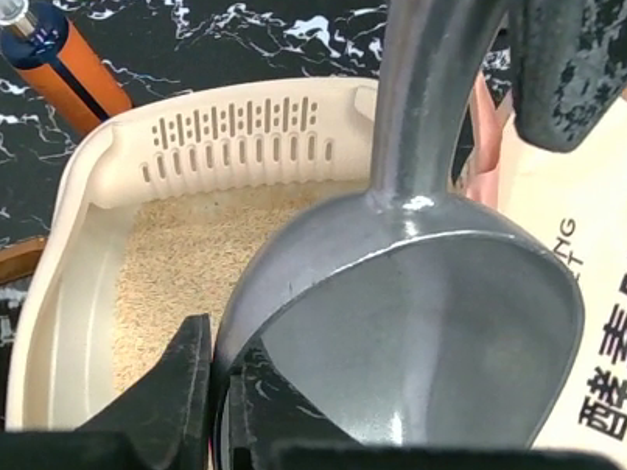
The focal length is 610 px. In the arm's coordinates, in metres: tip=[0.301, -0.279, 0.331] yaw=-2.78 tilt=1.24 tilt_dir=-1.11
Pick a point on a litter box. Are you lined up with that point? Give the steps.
Litter box: pixel (173, 192)
Going straight down, the gripper lands at: (341, 432)
Error right in the image ≈ -0.104 m
Error up in the image ≈ 0.164 m
Image right, in the arm's axes = (cos(yaw), sin(yaw)) = (cos(-2.78), sin(-2.78)) = (-0.935, -0.354)
Image up, in the arm's axes = (-sin(yaw), cos(yaw)) = (0.354, -0.935)
Move = error right × image right + error up × image up = -0.104 × (-0.935, -0.354) + 0.164 × (0.354, -0.935) = (0.155, -0.117) m
New position = tip + move = (0.301, -0.279) + (0.155, -0.117) = (0.456, -0.396) m
Distance to move = √(0.155² + (-0.117)²) = 0.194 m
Lined up (within 0.02 m)? 0.194 ≥ 0.02, so no
